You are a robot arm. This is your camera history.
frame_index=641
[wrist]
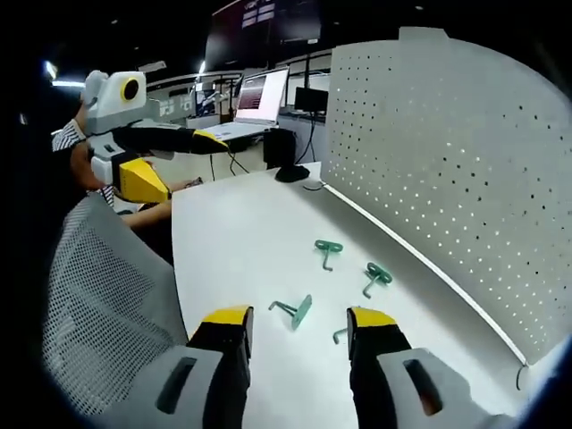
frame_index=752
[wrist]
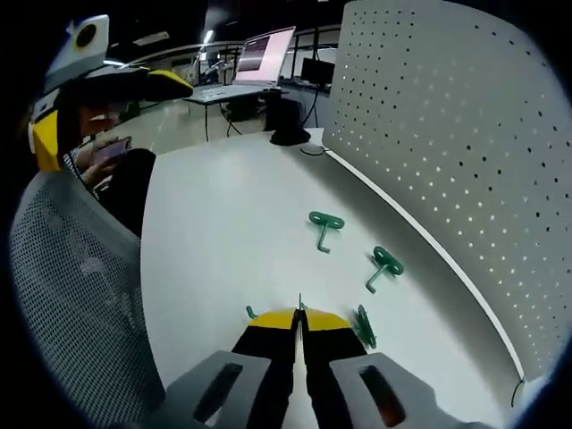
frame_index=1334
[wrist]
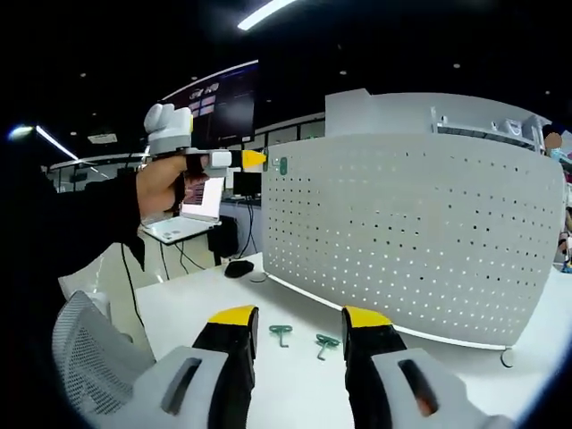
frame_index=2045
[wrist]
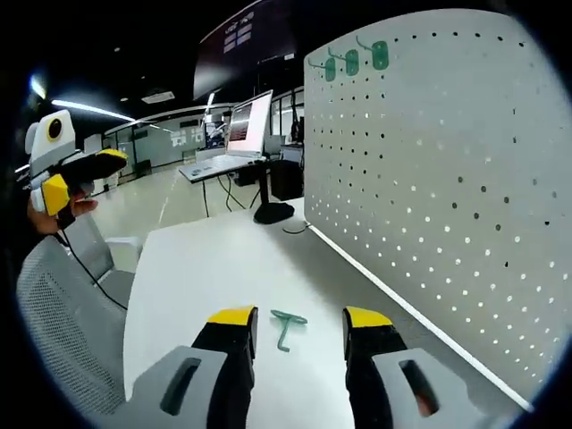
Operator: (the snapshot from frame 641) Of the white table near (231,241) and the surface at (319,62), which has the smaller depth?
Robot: white table near (231,241)
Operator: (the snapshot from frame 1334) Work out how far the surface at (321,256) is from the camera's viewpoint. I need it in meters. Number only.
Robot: 0.407
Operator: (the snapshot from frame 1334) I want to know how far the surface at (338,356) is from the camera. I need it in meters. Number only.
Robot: 0.255
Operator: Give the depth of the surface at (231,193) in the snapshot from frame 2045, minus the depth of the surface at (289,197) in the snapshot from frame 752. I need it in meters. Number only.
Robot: 2.831
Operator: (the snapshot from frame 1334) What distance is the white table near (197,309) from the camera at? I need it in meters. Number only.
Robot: 0.355
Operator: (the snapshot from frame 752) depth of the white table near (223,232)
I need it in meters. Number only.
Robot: 0.217
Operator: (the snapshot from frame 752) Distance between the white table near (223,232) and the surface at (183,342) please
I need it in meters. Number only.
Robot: 0.136
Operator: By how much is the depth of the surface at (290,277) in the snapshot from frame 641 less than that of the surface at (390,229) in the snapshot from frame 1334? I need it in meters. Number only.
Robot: 0.047
